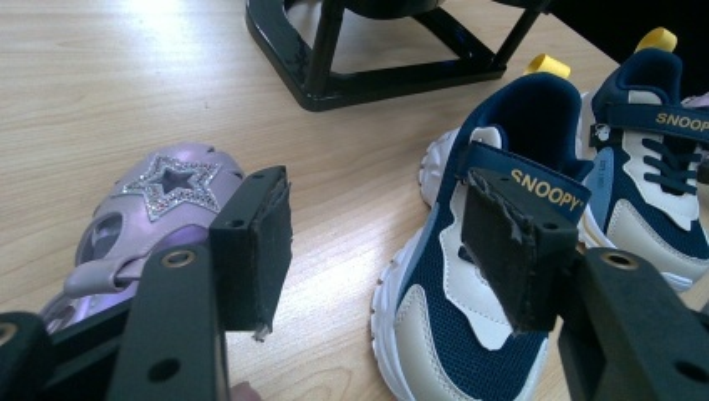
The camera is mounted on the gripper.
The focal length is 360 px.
Compared with the spot at (x=91, y=201), is the spot at (x=669, y=69) farther from the camera? (Y/N)

Y

From the black shoe rack at (x=377, y=79), how far is the spot at (x=303, y=345)? Report lengths in m. No need to be exact. Use a full sentence.

The direct distance between the black shoe rack at (x=377, y=79) and the spot at (x=303, y=345) works out to 0.24 m.

Looking at this photo, what's the depth of the black shoe rack at (x=377, y=79)? Report lengths in m. No need to be exact. Use a full sentence.

From the lens, the black shoe rack at (x=377, y=79) is about 0.33 m away.

Is the spot at (x=423, y=355) more than 0.3 m from where the picture was taken? (Y/N)

N

